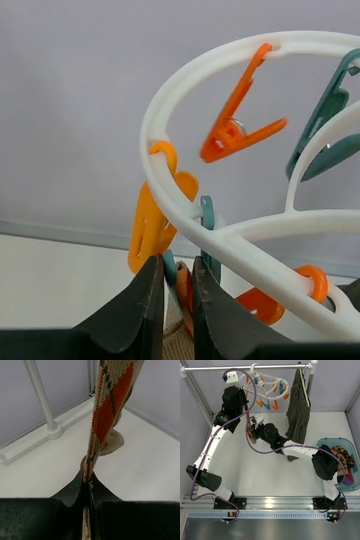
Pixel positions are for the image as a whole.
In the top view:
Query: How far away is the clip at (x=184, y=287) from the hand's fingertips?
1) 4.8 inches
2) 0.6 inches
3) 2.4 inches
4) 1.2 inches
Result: 2) 0.6 inches
